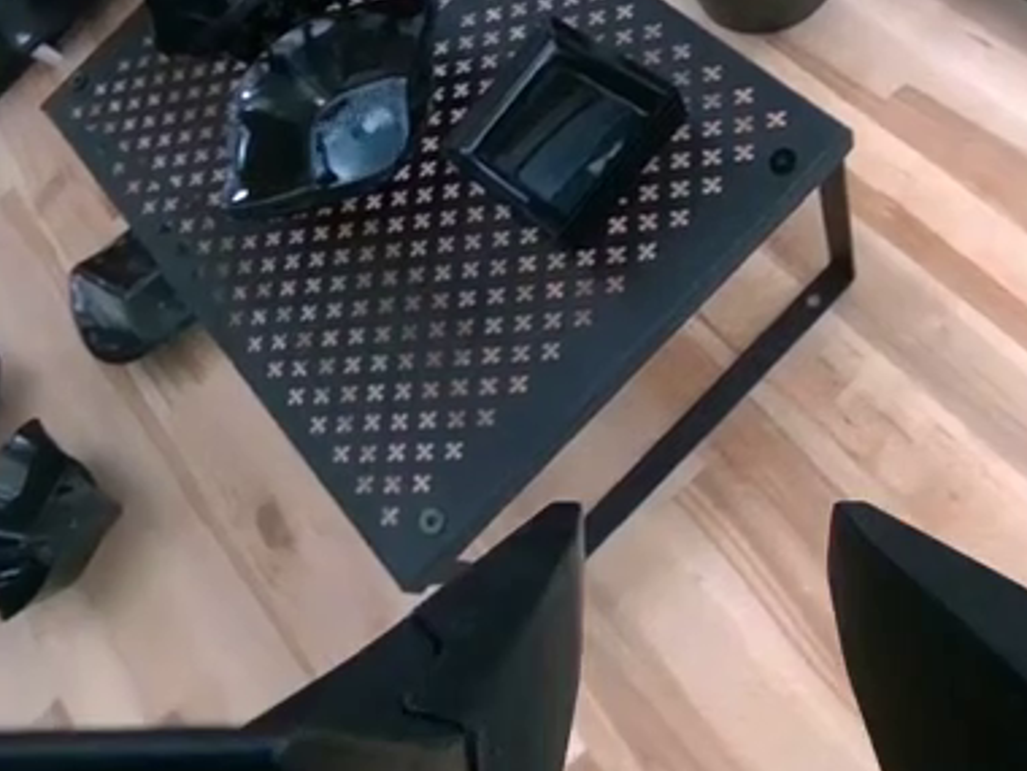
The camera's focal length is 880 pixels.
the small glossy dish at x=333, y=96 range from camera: 332mm.
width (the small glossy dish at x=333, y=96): 79mm.
